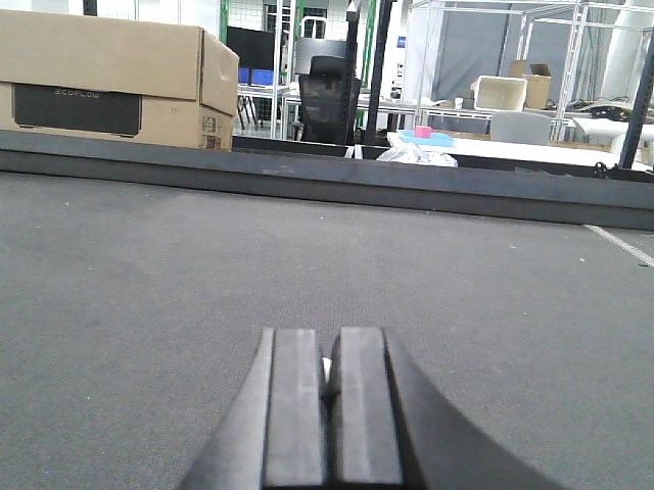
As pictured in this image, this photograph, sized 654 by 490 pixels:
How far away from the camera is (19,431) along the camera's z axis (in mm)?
327

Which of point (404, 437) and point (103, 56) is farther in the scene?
point (103, 56)

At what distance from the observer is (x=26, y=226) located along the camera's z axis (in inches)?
27.41

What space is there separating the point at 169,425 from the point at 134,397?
4.3cm

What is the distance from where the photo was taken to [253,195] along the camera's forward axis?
94.8cm

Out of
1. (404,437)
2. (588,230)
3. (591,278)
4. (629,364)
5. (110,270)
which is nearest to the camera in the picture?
(404,437)

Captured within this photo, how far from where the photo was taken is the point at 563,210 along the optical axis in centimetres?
92.2

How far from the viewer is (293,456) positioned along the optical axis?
0.252 ft

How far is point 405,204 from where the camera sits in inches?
36.82

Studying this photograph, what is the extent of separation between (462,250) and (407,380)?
2.163 feet

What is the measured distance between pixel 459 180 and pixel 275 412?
0.88 metres

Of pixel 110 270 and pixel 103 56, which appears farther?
pixel 103 56

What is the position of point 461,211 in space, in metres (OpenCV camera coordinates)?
(0.249, -0.031, 0.931)

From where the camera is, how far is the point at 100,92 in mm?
930

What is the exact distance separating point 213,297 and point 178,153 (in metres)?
0.47

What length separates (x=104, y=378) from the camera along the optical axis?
0.39 meters

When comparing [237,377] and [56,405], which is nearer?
[56,405]

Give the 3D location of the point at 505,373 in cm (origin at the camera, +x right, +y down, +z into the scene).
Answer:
(15.1, 12.2, 42.8)

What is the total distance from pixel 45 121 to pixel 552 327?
91.1 cm

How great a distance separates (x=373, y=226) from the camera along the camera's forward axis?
0.82m

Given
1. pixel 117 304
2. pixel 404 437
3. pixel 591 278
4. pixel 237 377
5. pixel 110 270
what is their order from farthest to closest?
pixel 591 278 > pixel 110 270 > pixel 117 304 > pixel 237 377 > pixel 404 437

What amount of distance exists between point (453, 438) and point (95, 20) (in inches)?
40.05

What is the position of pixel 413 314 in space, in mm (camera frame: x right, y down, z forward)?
(91, 90, 527)
